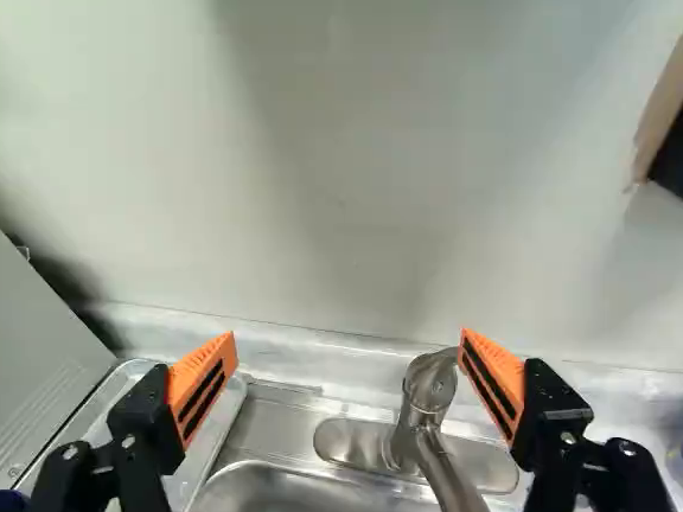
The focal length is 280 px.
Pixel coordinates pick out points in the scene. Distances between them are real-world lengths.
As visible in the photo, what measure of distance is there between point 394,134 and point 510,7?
10.3 centimetres

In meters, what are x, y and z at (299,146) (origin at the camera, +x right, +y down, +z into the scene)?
(-0.038, -0.098, 0.263)

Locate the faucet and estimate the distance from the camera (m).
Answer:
(427, 411), 0.254 m

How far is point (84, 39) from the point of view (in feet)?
0.807

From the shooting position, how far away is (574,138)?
21.6 centimetres

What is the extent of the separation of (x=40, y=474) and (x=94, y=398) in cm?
45.3

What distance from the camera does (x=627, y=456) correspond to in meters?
0.090

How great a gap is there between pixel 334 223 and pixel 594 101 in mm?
226

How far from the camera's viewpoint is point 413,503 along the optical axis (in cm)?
32.3

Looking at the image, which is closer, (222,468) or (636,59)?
(636,59)

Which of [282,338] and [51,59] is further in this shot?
[282,338]

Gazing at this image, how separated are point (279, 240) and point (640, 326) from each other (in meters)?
0.424

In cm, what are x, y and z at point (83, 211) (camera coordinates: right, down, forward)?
(-33.3, -5.7, 37.0)

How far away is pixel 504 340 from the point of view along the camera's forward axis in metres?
0.358

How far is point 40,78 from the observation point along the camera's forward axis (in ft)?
0.898

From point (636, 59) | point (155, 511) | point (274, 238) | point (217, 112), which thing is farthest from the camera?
point (274, 238)

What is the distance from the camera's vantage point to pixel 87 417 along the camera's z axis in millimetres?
410

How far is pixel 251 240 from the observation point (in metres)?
0.341
